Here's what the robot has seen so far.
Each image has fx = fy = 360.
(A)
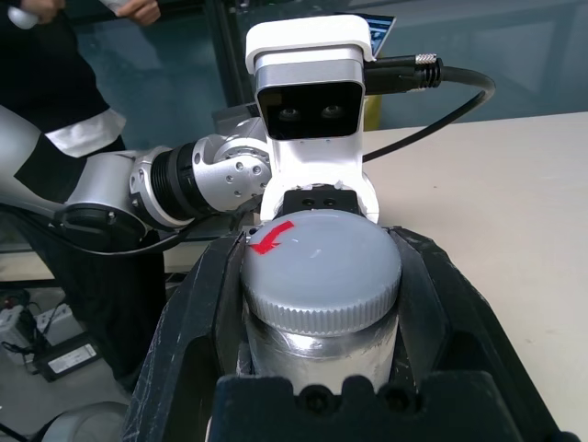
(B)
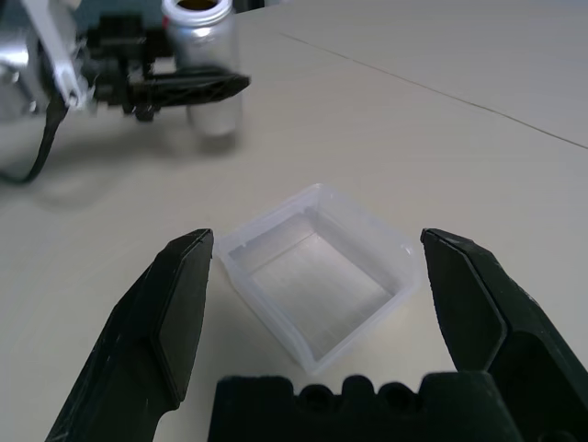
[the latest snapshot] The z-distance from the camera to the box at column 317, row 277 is 11.1 inches.
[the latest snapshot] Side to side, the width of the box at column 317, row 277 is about 4.8 inches.
